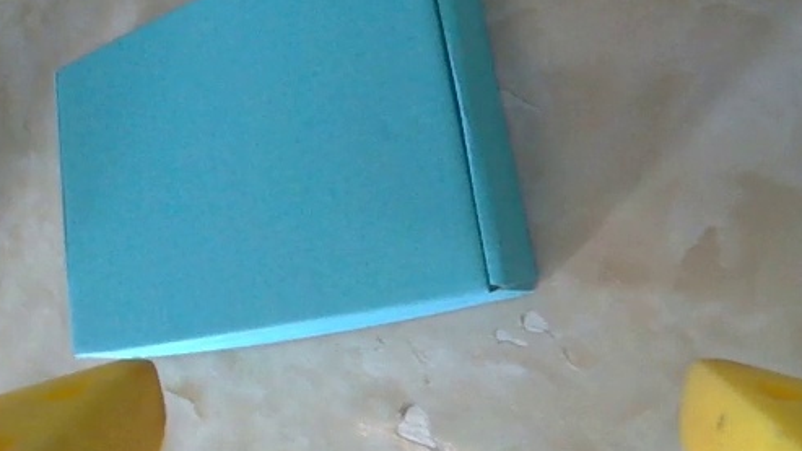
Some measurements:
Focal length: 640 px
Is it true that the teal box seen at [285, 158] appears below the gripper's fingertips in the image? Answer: No.
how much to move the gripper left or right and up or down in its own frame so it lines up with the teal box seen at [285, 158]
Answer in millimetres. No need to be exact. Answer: To center the teal box seen at [285, 158] on the tool axis, the gripper moves 45 millimetres left and 24 millimetres down.
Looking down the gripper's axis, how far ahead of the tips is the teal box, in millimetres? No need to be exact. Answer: For the fingertips to be even with the teal box, the arm must advance 125 millimetres.
